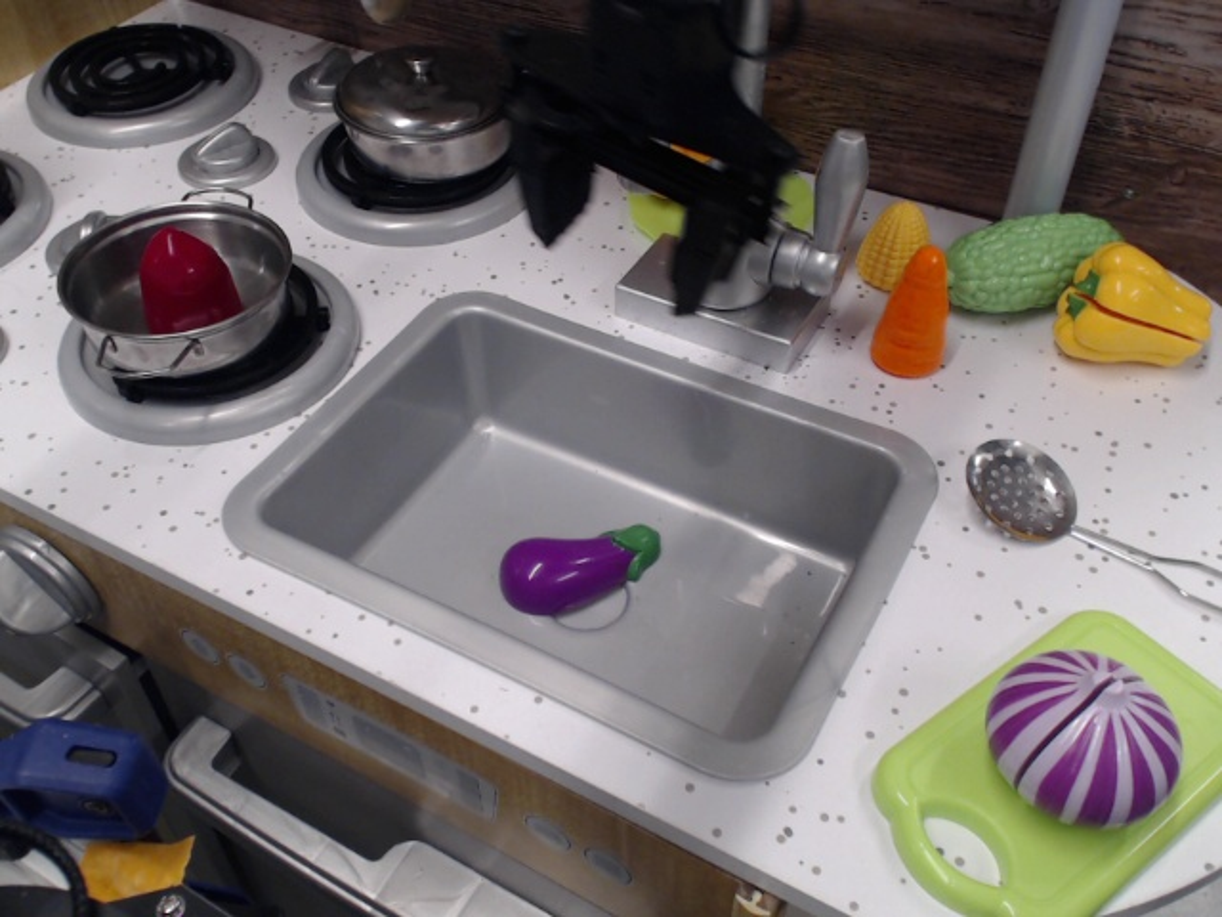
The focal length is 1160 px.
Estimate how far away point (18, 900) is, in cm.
26.7
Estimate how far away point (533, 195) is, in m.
0.380
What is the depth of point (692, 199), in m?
0.342
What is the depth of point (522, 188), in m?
0.381
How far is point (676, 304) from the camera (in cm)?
37.6
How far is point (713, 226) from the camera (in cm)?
33.9
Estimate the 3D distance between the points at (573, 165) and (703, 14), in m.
0.081
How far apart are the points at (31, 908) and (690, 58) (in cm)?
27.1
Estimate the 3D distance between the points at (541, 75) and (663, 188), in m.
0.049
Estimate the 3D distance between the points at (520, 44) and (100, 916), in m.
0.262
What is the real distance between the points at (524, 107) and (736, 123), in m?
0.068
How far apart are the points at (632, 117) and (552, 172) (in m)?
0.049
